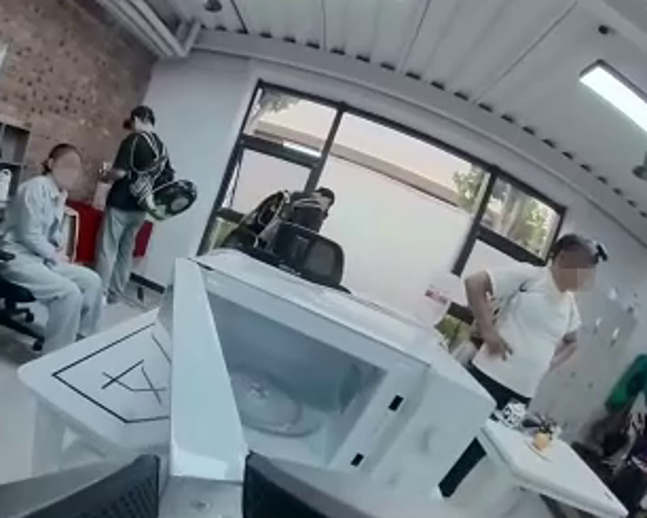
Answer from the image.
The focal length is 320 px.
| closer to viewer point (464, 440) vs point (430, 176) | point (464, 440) |
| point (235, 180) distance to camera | 3.56 m |
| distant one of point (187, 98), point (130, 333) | point (187, 98) |
